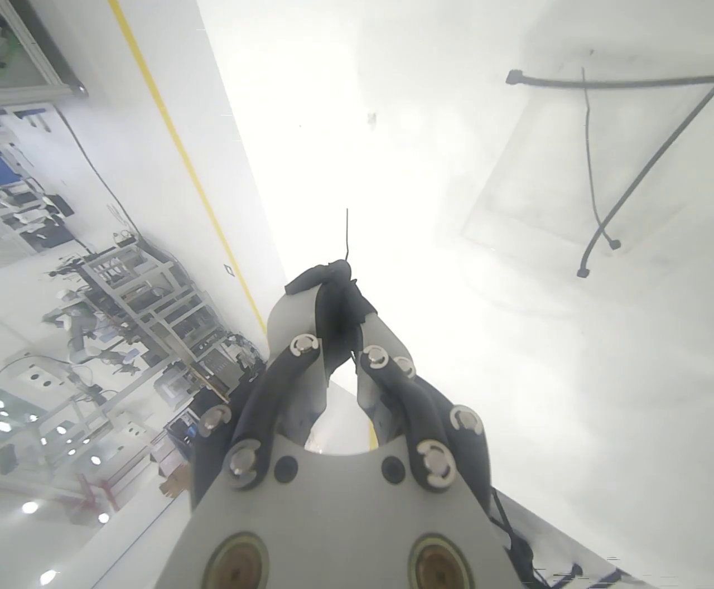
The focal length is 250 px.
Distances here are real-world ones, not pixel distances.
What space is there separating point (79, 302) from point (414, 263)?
4.450 meters

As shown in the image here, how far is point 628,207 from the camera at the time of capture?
141 millimetres

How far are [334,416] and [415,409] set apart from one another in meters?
3.840

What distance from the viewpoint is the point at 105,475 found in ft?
18.356

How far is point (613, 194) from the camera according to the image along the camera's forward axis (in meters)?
0.142

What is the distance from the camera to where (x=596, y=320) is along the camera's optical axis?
0.605 ft

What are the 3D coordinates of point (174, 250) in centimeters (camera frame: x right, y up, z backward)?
(-222.0, 55.5, -327.8)

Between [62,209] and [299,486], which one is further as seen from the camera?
[62,209]

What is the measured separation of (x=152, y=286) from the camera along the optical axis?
3.472 metres

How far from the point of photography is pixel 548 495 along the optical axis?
1.127 feet

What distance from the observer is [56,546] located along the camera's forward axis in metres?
4.747

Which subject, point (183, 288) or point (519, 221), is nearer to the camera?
point (519, 221)

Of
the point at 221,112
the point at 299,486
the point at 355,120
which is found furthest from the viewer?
the point at 221,112

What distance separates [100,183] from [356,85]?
4892 millimetres

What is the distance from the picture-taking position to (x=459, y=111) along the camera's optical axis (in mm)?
164

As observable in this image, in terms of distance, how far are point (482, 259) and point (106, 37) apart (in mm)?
2428

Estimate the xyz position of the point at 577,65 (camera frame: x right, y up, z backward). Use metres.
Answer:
(0.117, 0.114, -0.125)

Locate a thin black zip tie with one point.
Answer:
(346,235)
